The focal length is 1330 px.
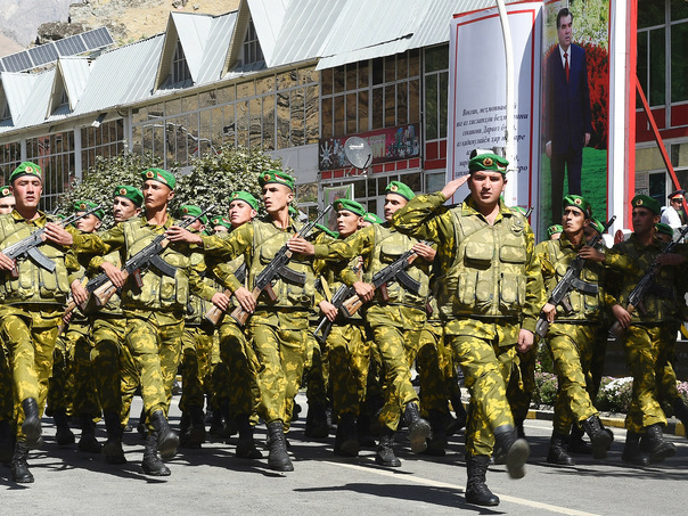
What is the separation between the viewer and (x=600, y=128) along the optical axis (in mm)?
22339

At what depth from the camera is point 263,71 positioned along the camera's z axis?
44.7m

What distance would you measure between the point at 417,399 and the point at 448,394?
138cm

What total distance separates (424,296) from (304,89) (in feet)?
109

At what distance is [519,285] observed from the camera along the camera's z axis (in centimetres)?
864

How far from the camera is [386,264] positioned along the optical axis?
35.4ft

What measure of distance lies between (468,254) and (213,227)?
21.6 ft

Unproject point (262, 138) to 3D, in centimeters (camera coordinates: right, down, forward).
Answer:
(-277, -406, 4528)

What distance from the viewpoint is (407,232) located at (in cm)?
858

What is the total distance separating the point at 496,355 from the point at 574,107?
616 inches

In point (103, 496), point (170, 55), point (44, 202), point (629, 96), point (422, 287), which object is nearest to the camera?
point (103, 496)

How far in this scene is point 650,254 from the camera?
10.7 m

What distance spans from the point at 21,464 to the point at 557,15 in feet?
55.9

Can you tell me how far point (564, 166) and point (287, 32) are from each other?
23.1 meters

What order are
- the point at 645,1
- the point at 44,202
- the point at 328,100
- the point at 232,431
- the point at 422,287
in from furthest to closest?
the point at 44,202
the point at 328,100
the point at 645,1
the point at 232,431
the point at 422,287

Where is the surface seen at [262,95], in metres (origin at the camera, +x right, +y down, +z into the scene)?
(-2.77, -5.53, 45.24)

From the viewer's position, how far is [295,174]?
141 ft

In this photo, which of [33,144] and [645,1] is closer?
[645,1]

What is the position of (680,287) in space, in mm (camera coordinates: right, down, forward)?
(2779, 245, 10969)

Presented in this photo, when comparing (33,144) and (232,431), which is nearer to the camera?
(232,431)

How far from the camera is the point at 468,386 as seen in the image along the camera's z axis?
27.6 feet

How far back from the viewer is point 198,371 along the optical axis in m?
12.7
